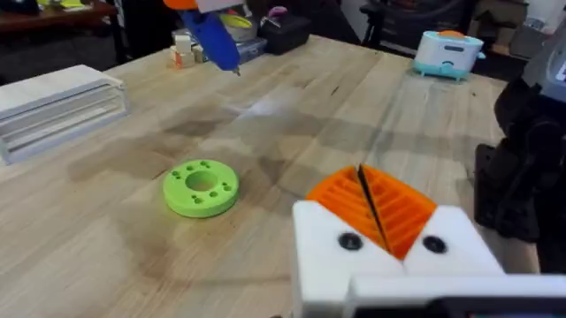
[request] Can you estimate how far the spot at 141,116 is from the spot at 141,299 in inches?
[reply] roughly 12.9in
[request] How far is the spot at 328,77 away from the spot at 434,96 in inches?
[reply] roughly 9.2in
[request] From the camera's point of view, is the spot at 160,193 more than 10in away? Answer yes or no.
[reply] yes
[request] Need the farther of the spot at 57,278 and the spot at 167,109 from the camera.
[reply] the spot at 167,109
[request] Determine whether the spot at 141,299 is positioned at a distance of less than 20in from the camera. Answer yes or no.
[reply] yes
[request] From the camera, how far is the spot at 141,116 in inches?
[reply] roughly 20.8in
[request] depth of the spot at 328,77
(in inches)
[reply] roughly 28.7in
